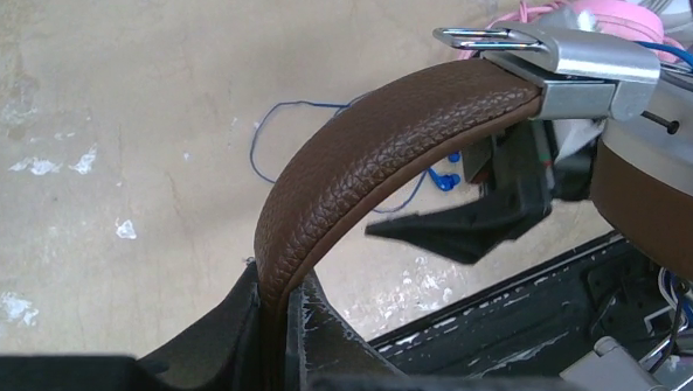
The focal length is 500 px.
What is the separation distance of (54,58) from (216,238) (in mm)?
215

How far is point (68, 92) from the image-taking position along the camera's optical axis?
42.6cm

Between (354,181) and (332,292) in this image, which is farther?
(332,292)

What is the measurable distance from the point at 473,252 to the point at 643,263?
1.040 feet

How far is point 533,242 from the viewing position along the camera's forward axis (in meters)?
0.541

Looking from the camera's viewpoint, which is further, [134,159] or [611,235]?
[611,235]

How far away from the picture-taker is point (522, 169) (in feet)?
0.972

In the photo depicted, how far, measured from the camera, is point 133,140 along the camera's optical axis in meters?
0.439

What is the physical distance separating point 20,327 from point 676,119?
18.65 inches

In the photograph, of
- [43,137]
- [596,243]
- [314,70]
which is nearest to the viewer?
[43,137]

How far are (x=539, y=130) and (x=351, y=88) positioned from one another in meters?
0.237

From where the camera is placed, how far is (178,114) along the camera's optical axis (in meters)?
0.450

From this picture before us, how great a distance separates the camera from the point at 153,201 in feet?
1.449

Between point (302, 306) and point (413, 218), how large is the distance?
24.1 centimetres

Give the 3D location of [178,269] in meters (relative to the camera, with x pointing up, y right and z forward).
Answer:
(-0.066, -0.152, 0.445)

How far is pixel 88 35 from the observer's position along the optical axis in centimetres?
43.2

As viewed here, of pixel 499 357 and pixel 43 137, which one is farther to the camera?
pixel 499 357

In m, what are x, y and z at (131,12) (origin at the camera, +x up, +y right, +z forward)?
(0.168, -0.197, 0.442)

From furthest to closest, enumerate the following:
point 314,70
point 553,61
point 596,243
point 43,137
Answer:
point 596,243 → point 314,70 → point 43,137 → point 553,61

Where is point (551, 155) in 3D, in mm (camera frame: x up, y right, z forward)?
(23, 116, 294)

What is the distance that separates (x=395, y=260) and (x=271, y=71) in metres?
0.219

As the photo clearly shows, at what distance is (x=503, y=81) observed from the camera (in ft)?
0.348

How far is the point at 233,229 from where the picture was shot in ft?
1.507
